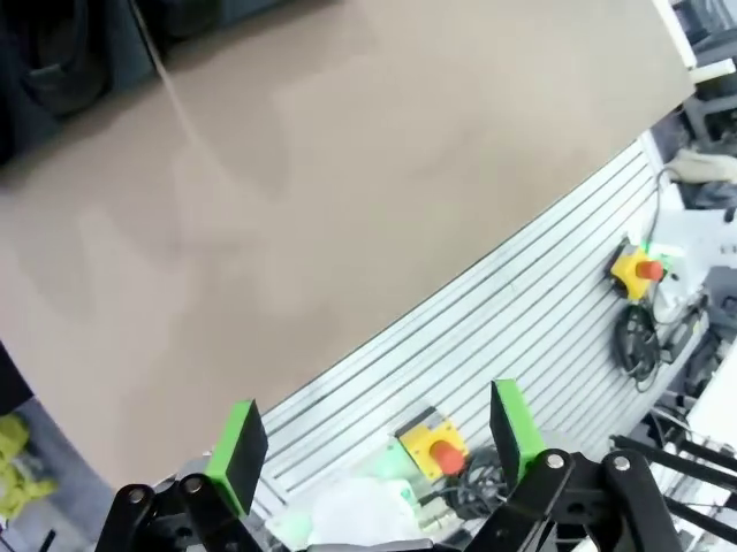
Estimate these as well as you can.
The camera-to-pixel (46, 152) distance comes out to 31.6cm.
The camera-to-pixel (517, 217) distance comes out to 48.4cm.
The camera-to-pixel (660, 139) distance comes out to 177.1cm.
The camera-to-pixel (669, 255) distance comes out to 69.0cm.
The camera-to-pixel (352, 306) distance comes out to 42.9cm.
